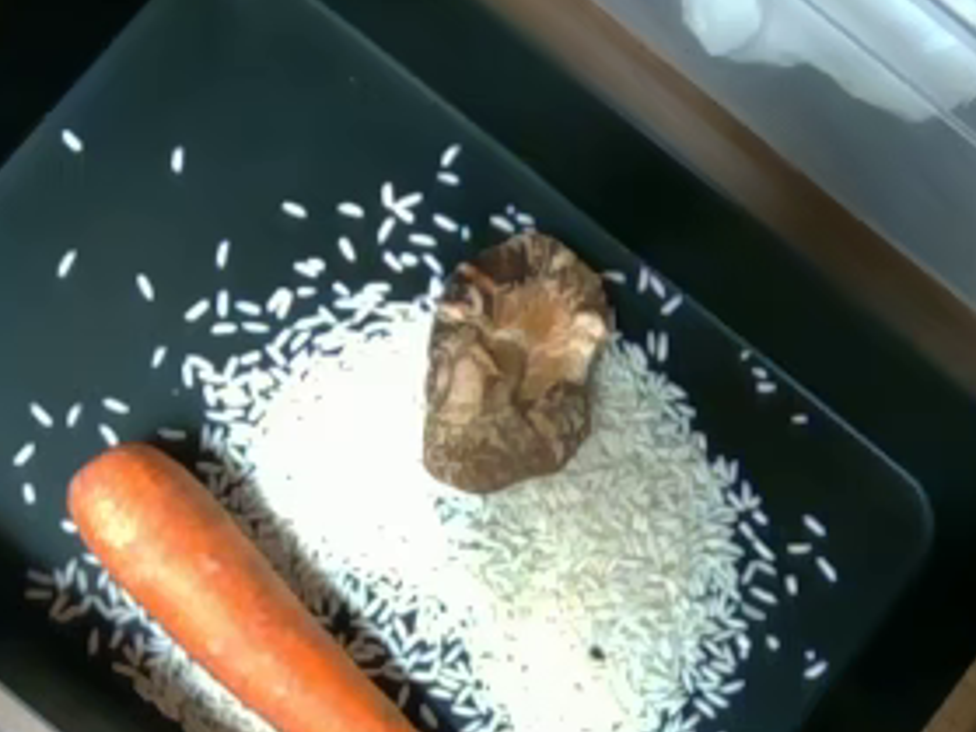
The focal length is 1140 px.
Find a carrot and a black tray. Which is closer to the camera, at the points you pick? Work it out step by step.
Carrot: at (166, 541), depth ≈ 25.3 cm
Black tray: at (236, 26), depth ≈ 29.6 cm
Comparison: 25.3 < 29.6
Closer: carrot
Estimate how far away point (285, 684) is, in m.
0.259
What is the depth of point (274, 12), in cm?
29.7
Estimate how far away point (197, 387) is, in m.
0.286
